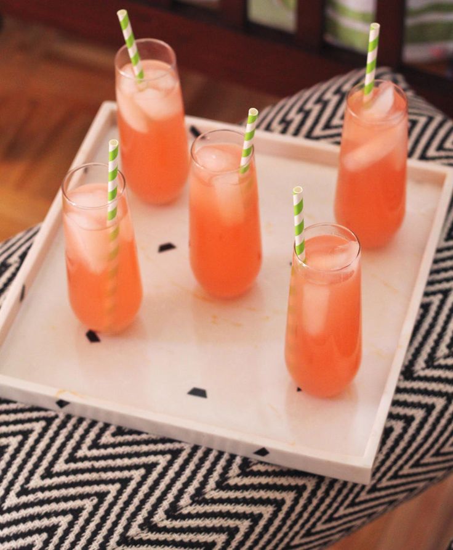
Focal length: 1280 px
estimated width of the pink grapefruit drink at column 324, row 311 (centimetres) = 5.4
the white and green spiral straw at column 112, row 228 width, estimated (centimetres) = 0.7
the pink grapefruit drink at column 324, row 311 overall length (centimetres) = 13.1
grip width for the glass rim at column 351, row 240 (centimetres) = 4.9
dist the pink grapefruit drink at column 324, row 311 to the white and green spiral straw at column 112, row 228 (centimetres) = 17.5
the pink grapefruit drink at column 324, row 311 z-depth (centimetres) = 95.9
